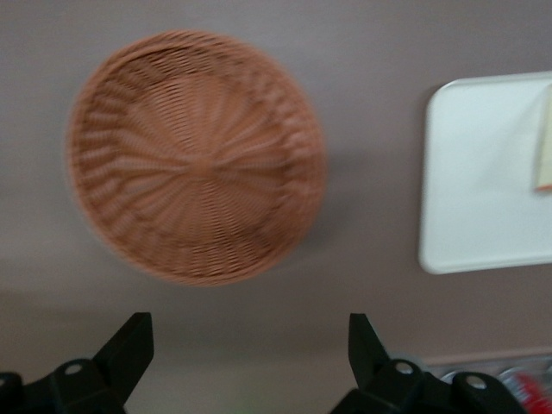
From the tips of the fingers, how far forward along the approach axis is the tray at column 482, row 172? about 30.3 cm
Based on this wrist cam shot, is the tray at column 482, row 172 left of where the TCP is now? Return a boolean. false
